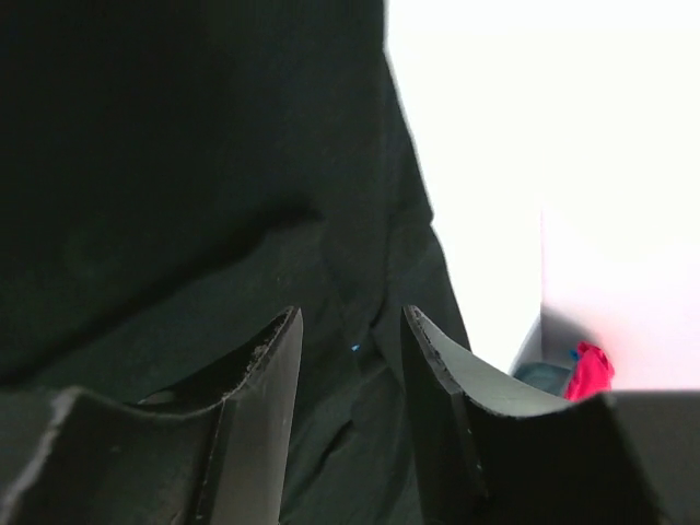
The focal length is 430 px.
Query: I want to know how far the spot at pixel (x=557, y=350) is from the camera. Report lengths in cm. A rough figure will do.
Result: 73
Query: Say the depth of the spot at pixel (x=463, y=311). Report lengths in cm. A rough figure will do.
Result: 38
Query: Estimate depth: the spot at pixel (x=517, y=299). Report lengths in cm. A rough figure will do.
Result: 51
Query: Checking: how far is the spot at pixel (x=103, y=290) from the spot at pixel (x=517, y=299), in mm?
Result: 464
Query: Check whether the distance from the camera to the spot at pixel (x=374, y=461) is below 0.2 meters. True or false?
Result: False
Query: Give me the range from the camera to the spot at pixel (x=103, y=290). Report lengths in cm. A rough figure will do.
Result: 13
